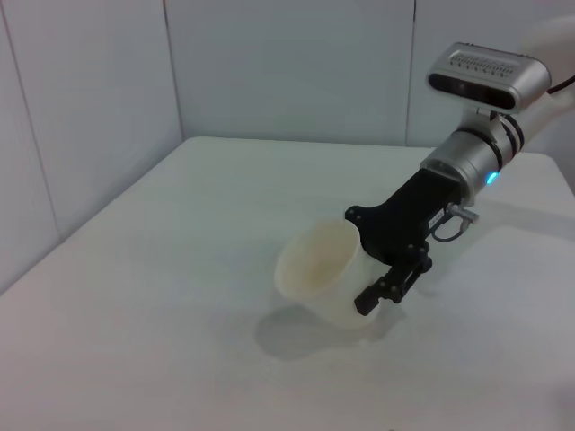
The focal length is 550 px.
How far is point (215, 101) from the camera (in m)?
0.895
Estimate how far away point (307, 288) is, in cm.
44.5
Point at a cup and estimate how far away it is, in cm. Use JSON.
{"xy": [324, 268], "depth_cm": 45.3}
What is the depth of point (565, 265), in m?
0.565
